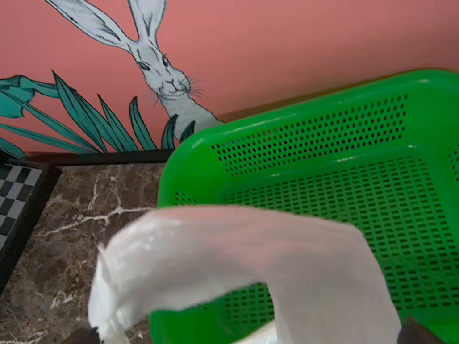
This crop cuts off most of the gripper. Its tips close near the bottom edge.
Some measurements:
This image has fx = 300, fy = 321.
Compared with the jaws, is the green basket seen at <398, 156> on the left or the right?
right
Along the line the hand is pointing, how far ahead of the fingertips does the green basket seen at <398, 156> lie in inches? Digits only.
11.8
